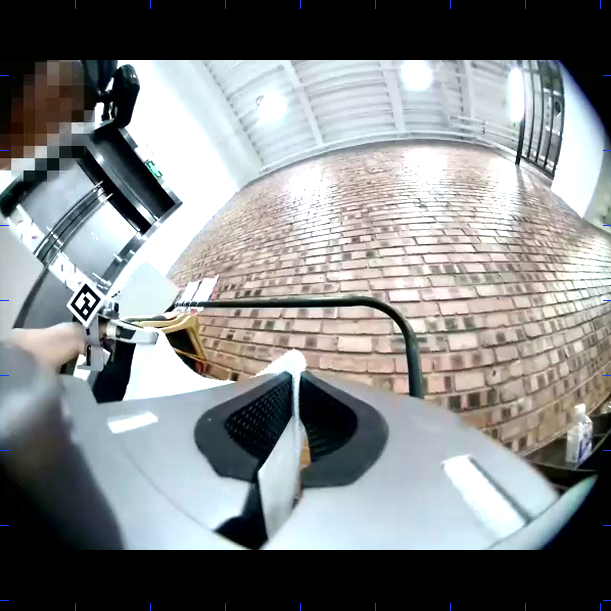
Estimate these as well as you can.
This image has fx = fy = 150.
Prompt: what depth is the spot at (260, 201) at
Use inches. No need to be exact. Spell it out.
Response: sixty-seven inches

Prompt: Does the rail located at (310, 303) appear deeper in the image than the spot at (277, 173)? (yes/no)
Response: no

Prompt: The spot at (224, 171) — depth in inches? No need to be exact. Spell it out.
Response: ninety-seven inches

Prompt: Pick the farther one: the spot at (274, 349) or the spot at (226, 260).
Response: the spot at (226, 260)

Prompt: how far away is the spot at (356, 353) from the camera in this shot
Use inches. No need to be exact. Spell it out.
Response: nineteen inches

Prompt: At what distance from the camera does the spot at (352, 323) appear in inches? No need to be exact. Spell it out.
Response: twenty-one inches

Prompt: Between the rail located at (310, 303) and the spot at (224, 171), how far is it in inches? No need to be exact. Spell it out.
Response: one hundred fifty-seven inches

